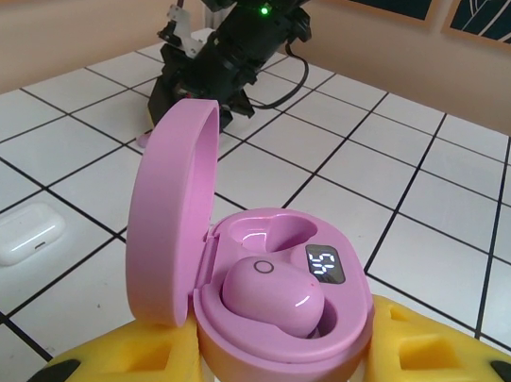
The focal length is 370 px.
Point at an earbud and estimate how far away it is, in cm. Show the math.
Pixel: (269, 294)
Endpoints: (225, 275), (322, 311)
Span in pixels = √((322 - 225)² + (311 - 275)²) = 103 px
True span ≈ 2.1 cm
Distance = focal length × true span / span in pixels = 370 × 2.1 / 103 = 7.5 cm
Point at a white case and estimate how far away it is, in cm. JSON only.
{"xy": [21, 233], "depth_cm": 29.7}
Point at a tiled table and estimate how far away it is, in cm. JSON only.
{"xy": [434, 192], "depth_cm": 43.8}
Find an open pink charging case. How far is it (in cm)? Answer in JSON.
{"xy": [264, 348], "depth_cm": 6.7}
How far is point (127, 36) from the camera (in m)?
0.63
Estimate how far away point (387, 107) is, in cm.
59.3
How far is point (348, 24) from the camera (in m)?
0.68
